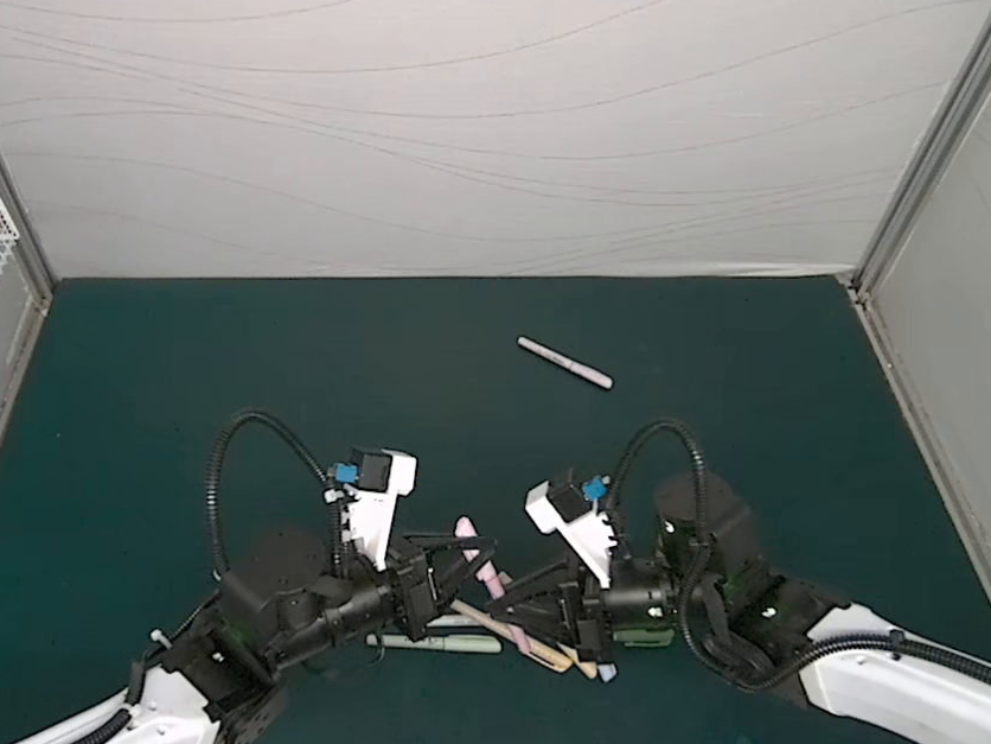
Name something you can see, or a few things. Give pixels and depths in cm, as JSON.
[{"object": "pale pink white pen", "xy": [568, 361], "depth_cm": 115.0}]
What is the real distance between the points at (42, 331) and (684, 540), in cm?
92.8
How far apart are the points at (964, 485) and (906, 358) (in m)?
0.21
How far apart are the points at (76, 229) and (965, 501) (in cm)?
121.1
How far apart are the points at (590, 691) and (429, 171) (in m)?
0.66
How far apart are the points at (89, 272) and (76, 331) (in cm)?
10.7
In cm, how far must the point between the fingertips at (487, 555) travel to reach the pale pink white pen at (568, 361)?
46.1
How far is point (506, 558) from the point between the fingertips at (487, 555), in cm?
1.7
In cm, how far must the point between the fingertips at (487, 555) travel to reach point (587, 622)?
10.3
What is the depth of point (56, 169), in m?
1.13
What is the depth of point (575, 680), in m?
0.88
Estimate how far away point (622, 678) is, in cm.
88.0
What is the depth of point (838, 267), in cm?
127.0
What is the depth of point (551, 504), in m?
0.70
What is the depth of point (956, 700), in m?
0.52
